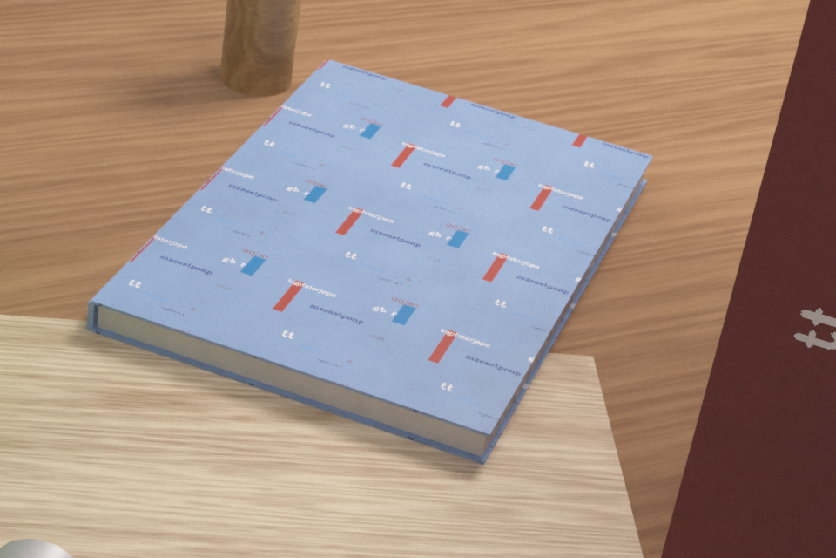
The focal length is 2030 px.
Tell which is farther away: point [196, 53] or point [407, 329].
Point [196, 53].

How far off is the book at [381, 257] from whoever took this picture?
~64.3 centimeters.

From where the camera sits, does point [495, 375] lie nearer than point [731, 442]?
No.

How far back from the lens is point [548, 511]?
~56.6 centimeters.

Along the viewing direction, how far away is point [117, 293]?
~60.6 centimeters.

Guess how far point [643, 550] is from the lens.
~55.8 centimeters.

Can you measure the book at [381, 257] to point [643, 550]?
~13.8 centimeters.

